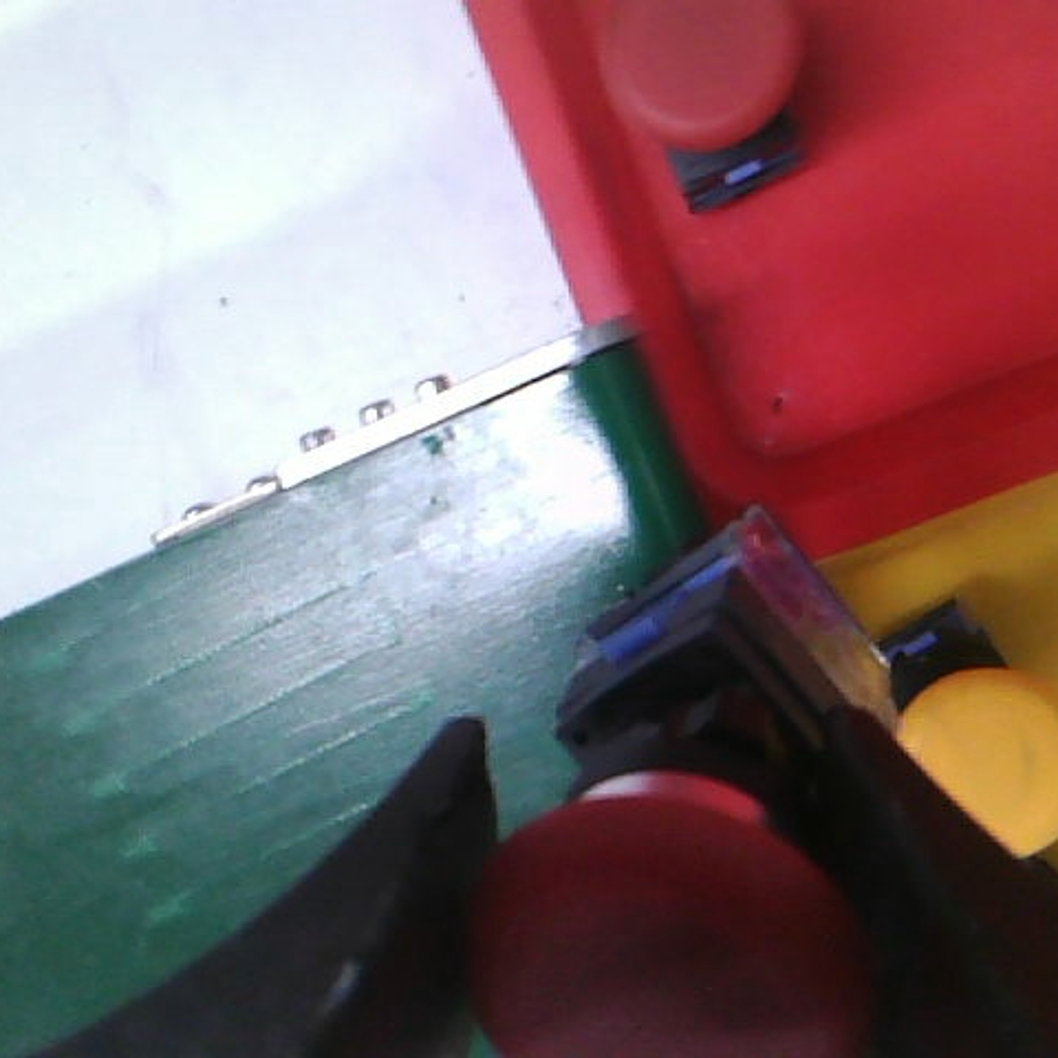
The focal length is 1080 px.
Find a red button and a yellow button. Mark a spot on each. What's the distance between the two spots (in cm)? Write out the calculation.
Red button: pixel (699, 71), depth ≈ 20.5 cm
Yellow button: pixel (995, 737), depth ≈ 21.2 cm
Difference across the image ≈ 13.9 cm
Depth difference = 21.2 − 20.5 = 0.7 cm
Straight-line distance = √(difference across the image² + depth difference²) = √(13.9² + 0.7²) = 13.9 cm
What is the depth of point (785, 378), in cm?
28.3
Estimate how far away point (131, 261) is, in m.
0.302
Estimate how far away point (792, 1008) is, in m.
0.083
